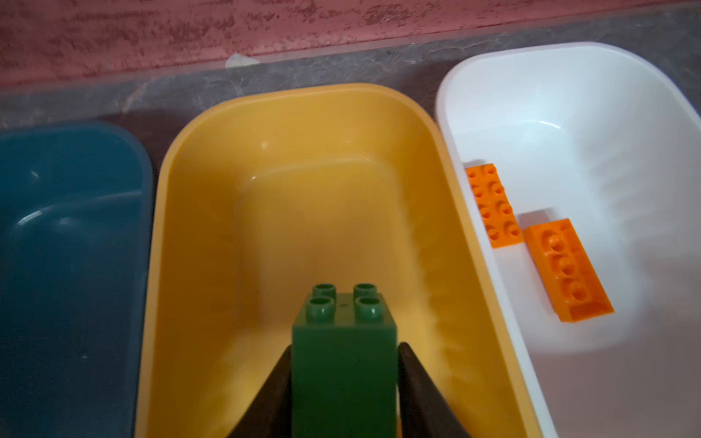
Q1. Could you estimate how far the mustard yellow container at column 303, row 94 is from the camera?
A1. About 15.8 cm

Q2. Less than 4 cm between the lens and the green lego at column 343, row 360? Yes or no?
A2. No

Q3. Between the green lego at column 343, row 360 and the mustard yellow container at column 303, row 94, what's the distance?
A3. About 14.4 cm

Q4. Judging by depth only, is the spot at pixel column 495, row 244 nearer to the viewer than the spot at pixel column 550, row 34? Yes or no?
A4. Yes

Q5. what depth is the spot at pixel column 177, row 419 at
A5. About 11.5 cm

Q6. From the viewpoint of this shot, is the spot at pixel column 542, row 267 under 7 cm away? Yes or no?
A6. No

